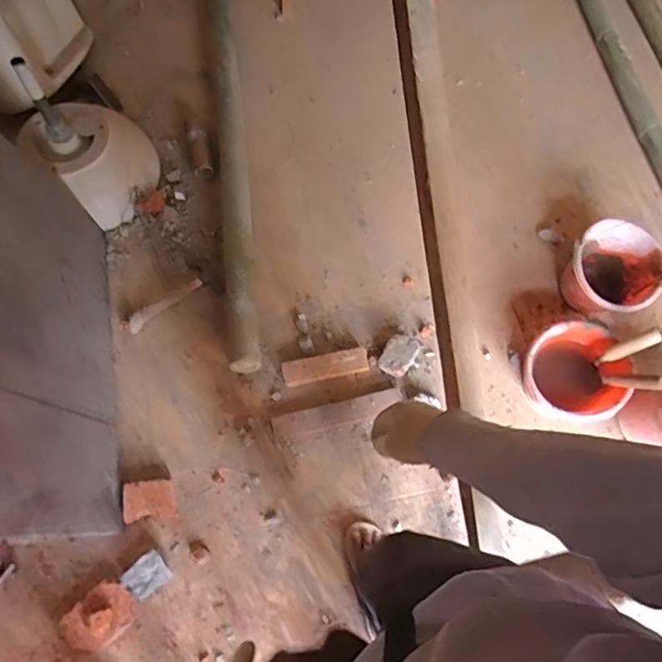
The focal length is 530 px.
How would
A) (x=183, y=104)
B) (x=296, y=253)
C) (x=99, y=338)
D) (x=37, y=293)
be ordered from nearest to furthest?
(x=37, y=293), (x=99, y=338), (x=296, y=253), (x=183, y=104)

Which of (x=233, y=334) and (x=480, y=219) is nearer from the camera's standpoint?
(x=233, y=334)

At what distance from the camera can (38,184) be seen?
3.896ft

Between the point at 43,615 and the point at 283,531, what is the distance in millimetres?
541

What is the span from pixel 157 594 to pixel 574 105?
1.787m

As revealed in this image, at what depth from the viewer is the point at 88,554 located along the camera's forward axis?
1.249m

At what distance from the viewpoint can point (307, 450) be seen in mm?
1303

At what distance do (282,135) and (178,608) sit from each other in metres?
1.289

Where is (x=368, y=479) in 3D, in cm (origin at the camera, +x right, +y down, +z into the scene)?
(8.9, 35.8, 128.6)

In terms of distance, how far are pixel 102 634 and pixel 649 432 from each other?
1234mm

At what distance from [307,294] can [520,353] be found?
0.589 metres

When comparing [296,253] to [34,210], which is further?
[296,253]

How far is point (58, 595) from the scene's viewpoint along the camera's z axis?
46.80 inches

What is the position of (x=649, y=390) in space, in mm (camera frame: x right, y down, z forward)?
(689, 129, 1156)

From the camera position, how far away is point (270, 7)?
70.32 inches

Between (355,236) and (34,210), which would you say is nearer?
(34,210)

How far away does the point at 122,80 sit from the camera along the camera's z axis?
1.723m

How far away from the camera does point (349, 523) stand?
4.096 ft

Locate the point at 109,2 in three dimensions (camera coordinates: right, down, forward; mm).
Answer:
(-760, -1126, 1836)

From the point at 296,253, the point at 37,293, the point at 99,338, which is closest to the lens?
the point at 37,293

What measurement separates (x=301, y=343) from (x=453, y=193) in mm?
630

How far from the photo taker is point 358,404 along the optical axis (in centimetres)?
130.6

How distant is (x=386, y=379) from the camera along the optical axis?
1.364 m
